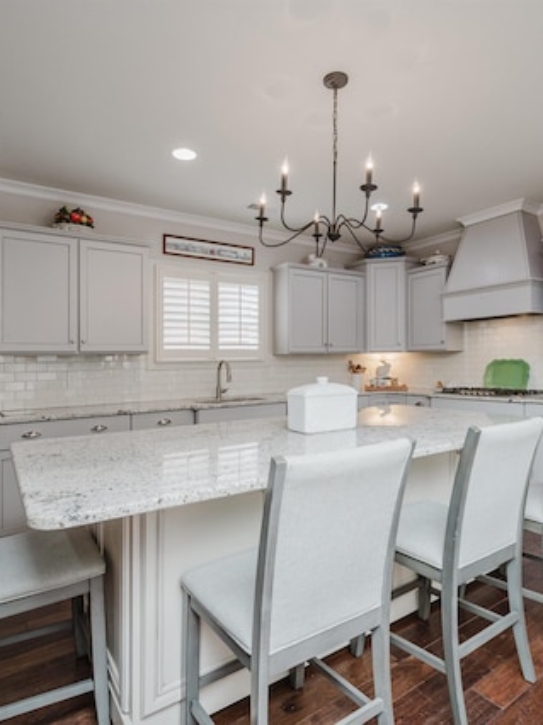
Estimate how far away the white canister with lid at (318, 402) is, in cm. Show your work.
Endpoints: (286, 405), (358, 405)
Real size ≈ 31.0 cm
Size in pixels = 358 - 286 = 72 px
Focal length ≈ 480 px
Distance from the camera = focal length * real size / size in pixels = 480 * 31.0 / 72 = 206.7 cm
